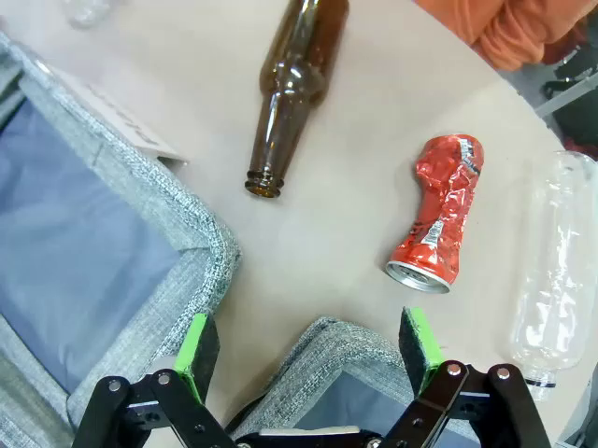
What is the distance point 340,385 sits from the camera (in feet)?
0.79

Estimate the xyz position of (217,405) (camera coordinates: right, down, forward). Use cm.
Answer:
(-6.3, 13.5, 23.2)

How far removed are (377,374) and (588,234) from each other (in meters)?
0.32

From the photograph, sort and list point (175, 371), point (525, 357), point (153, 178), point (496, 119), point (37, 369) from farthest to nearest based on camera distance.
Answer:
point (496, 119) > point (525, 357) > point (37, 369) > point (153, 178) > point (175, 371)

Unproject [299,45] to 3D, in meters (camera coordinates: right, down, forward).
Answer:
(0.000, -0.139, 0.229)

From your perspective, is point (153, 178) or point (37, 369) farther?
point (37, 369)

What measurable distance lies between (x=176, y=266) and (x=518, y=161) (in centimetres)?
34.3

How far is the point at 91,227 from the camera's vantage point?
0.23m

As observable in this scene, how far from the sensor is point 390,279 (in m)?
0.27

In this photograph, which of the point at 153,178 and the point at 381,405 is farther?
the point at 381,405

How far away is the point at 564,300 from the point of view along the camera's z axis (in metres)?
0.29

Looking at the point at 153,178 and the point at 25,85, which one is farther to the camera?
the point at 25,85

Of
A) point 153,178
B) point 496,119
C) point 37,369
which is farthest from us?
point 496,119

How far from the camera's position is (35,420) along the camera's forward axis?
164 millimetres

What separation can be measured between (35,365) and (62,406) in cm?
4.3

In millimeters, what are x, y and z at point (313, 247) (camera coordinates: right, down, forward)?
(11, 13, 259)

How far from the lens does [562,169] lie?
0.31 m

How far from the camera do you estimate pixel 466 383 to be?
9.0 centimetres

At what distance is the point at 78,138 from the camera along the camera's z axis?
224 mm

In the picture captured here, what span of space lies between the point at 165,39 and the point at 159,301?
0.759 ft

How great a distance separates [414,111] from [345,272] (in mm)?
161

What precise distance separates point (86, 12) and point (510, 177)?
47.6cm

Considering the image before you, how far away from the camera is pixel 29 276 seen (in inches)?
8.57
